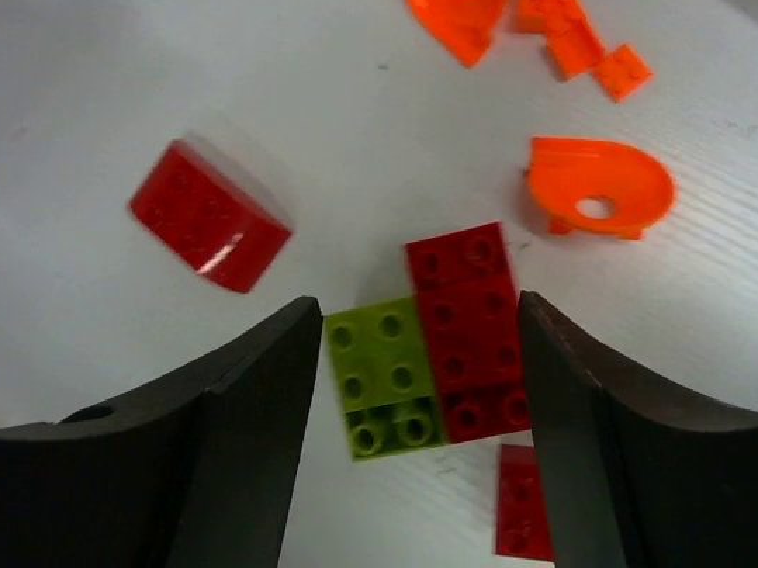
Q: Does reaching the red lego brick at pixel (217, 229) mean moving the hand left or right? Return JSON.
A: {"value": "left"}
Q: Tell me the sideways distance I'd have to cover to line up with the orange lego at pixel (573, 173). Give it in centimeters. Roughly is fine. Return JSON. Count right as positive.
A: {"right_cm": 5}
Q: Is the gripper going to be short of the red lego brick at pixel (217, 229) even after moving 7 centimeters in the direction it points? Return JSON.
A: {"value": false}
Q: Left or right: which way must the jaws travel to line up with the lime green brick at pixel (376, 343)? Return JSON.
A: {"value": "left"}
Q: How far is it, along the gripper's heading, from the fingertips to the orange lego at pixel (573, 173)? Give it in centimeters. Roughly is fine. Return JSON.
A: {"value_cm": 6}
